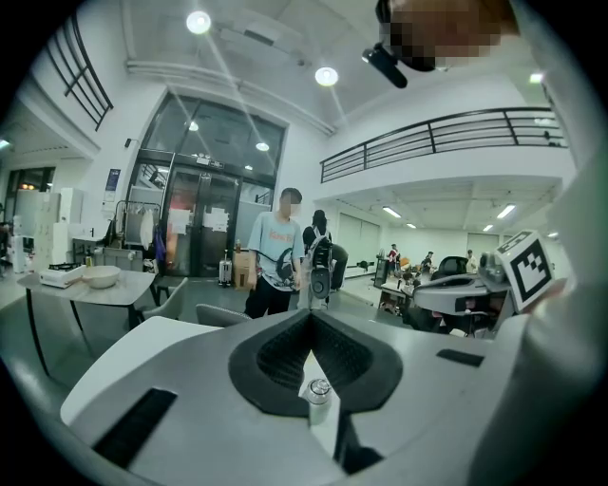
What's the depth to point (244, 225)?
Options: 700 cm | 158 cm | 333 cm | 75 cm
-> 333 cm
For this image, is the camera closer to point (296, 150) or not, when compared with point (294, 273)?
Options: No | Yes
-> No
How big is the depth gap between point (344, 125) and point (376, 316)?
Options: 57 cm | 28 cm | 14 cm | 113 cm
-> 113 cm
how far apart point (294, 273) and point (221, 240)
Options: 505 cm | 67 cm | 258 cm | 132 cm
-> 258 cm
